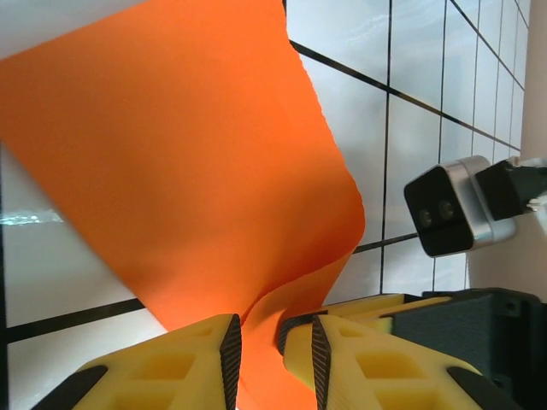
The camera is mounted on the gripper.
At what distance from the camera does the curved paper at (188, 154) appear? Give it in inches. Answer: 4 inches.
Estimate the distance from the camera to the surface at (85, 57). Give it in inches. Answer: 4 inches.
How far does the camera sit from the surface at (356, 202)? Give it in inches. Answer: 8 inches.
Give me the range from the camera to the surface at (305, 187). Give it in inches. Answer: 6 inches.
